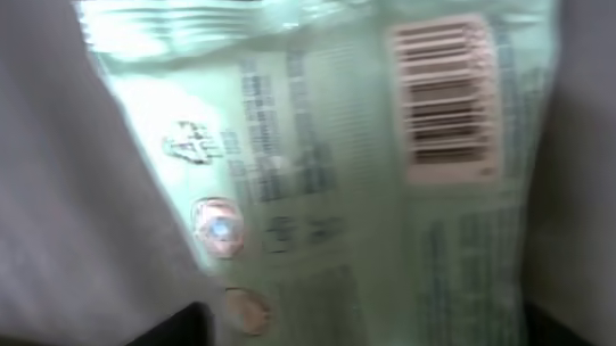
How far to the left or right of where the gripper is pointing is the blurry pale green plastic packet near (331, 191)? Roughly is fine. Say it as you would aloud. Answer: Four millimetres to the left
What vertical jog, in the gripper's frame, puts the fingertips in line with the blurry pale green plastic packet near (331, 191)? Roughly is fine. Say it as you would aloud. Answer: Thirty-seven millimetres up
